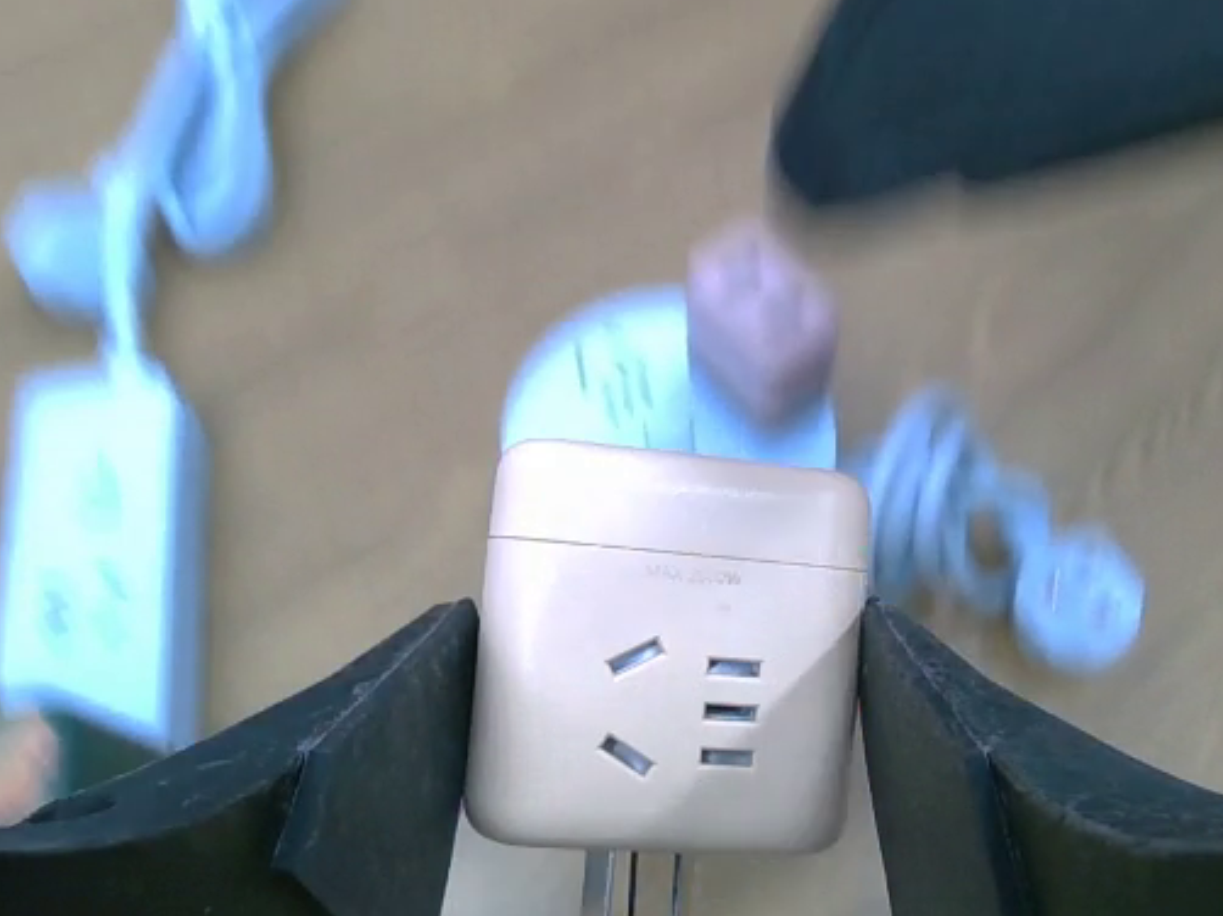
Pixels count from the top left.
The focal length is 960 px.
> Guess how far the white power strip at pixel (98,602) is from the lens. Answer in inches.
10.6
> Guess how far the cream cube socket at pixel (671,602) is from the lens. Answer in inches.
5.2
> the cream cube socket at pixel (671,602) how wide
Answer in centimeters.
5.4
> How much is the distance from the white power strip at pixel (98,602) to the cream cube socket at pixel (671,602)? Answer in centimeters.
21.8
